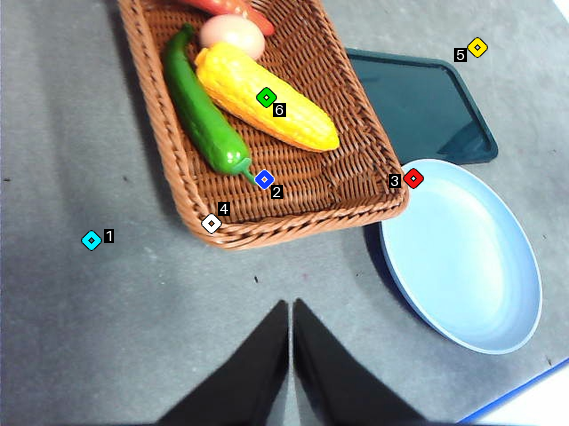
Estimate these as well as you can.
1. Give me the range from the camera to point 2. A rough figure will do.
Approximately 347mm.
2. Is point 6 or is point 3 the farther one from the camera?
Looks like point 3.
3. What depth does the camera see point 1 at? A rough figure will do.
I'd say 274mm.
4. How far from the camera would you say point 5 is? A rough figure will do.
It's about 661mm away.
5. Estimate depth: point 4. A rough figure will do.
245mm or so.
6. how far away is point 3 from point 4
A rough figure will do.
It comes to 253mm.
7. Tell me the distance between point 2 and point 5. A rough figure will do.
About 514mm.
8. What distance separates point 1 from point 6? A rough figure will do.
approx 170mm
